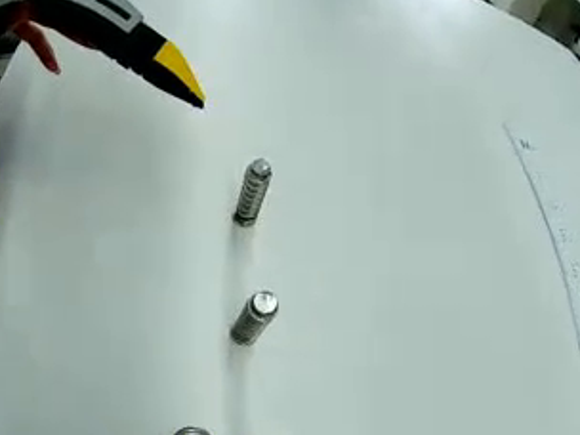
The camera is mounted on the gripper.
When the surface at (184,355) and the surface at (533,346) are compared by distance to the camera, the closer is the surface at (184,355).
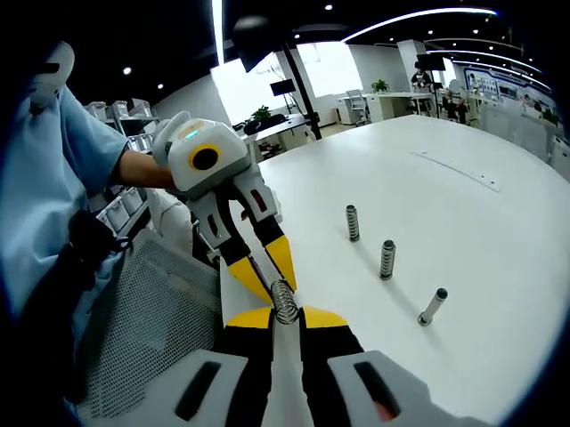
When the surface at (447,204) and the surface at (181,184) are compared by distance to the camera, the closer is the surface at (181,184).
